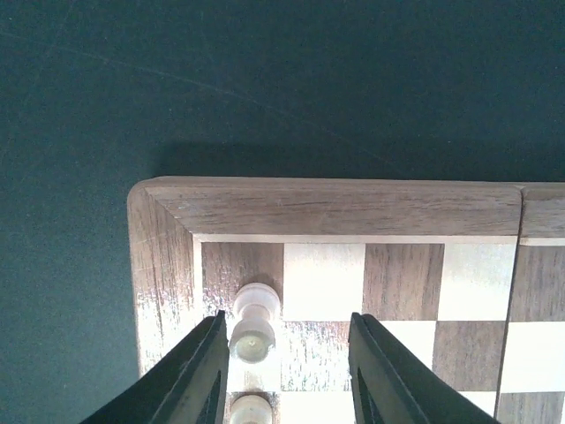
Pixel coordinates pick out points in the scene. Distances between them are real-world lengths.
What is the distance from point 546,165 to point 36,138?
0.22 meters

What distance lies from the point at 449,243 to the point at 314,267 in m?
0.05

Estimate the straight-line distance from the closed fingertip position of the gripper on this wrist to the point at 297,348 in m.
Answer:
0.04

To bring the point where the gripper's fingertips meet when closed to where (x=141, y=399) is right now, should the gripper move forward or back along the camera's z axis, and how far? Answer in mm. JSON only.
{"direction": "back", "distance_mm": 41}

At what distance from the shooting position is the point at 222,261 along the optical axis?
12.7 centimetres

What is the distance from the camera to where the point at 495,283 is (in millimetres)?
131

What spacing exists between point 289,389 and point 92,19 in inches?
6.54

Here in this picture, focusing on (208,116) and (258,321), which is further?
(208,116)

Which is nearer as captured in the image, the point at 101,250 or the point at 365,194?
the point at 365,194

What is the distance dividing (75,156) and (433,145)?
15.2 centimetres

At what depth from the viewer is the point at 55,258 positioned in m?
0.15

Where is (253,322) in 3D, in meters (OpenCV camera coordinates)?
(-0.008, 0.033, 0.105)

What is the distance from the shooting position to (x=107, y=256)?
15.1 cm

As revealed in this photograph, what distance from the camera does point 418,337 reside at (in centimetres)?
13.4

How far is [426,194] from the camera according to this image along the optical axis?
0.12 m

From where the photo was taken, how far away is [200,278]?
0.420ft

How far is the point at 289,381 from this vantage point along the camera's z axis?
136 mm

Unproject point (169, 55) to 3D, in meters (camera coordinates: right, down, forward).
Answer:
(-0.044, -0.064, 0.138)

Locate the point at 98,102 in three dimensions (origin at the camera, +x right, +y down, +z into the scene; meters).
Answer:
(-0.074, -0.046, 0.141)

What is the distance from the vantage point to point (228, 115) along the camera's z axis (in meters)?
0.14

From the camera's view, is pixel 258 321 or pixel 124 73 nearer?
pixel 258 321

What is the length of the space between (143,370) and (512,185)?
0.16 metres

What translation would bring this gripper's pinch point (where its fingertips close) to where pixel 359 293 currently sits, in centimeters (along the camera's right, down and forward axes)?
(2.8, -0.3, 3.5)

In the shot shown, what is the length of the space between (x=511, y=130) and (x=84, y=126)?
181mm

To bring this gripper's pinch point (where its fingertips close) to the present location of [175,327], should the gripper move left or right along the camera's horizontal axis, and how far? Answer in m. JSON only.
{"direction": "left", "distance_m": 0.042}
